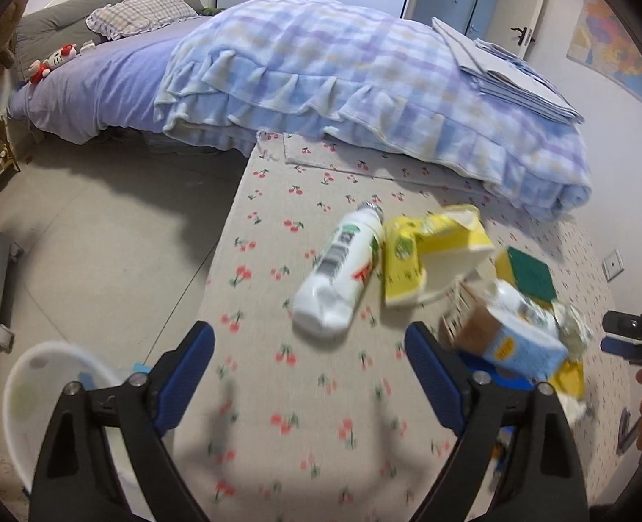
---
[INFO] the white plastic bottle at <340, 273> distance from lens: 0.167 meters
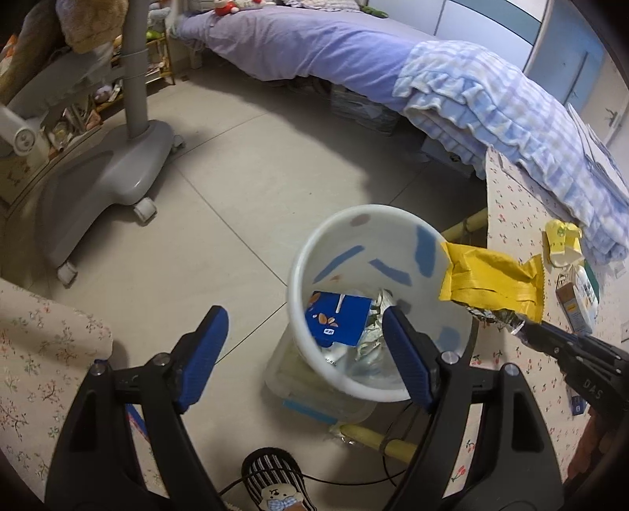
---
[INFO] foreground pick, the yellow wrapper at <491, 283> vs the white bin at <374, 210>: the yellow wrapper
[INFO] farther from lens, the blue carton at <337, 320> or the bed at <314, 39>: the bed
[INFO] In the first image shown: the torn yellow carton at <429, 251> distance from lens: 0.194 meters
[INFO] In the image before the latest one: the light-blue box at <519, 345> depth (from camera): 0.140 meters
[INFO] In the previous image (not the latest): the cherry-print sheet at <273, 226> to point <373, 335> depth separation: 0.036 meters
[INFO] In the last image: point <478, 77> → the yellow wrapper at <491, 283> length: 0.432 meters
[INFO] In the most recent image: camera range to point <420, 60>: 0.374 meters
